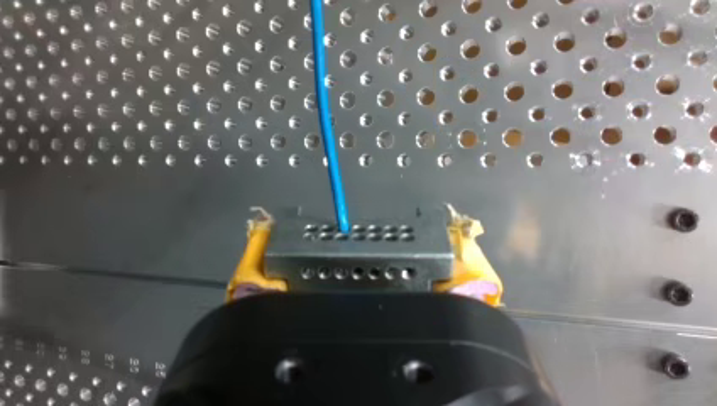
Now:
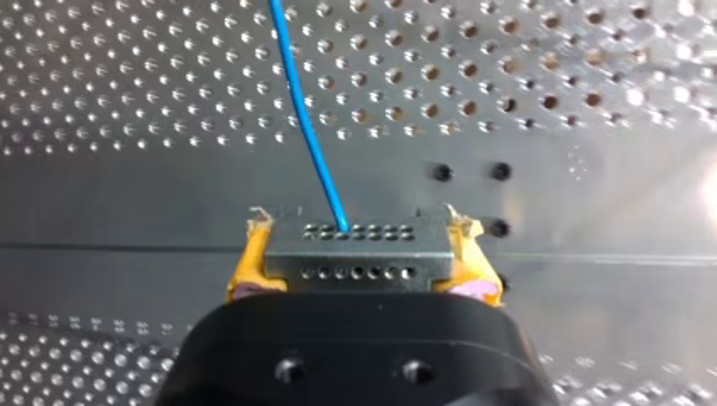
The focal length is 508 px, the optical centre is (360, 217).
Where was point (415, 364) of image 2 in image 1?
on the gripper
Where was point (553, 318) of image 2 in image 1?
out of view
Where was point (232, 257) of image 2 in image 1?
hidden
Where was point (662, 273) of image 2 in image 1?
out of view
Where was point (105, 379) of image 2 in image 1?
out of view
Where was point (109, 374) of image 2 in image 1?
out of view
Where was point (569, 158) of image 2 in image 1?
out of view
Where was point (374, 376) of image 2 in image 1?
on the gripper
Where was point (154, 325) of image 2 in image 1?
hidden
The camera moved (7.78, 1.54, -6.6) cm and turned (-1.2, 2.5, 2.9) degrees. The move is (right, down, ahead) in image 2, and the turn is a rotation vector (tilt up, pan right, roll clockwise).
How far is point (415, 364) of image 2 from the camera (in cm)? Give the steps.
Match in image 1: it moves with the camera, so can't triangulate
Estimated depth ~ 7.5 cm
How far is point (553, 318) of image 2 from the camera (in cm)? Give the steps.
Match in image 1: out of view, so can't triangulate
Estimated depth ~ 28.7 cm
